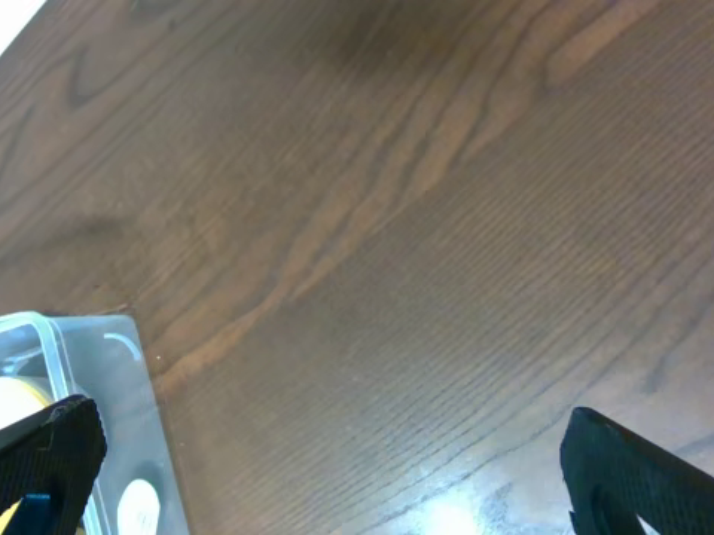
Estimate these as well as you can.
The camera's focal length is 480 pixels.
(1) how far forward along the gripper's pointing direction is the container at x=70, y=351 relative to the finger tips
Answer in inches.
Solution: 7.1 inches
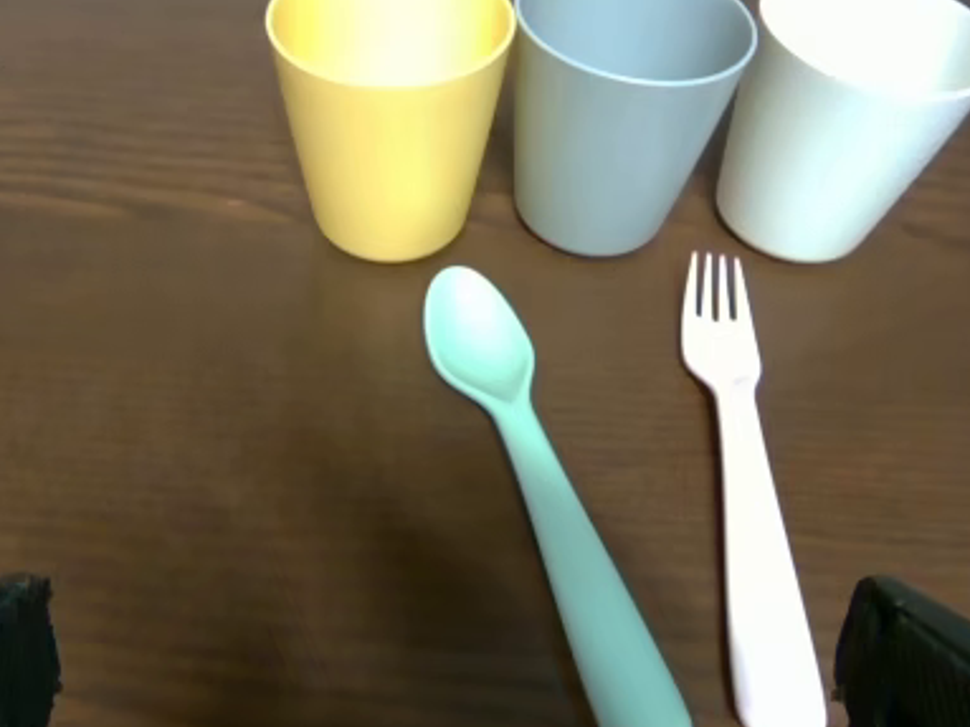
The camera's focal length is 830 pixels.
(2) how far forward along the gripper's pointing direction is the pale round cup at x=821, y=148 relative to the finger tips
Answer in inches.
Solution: 7.5 inches
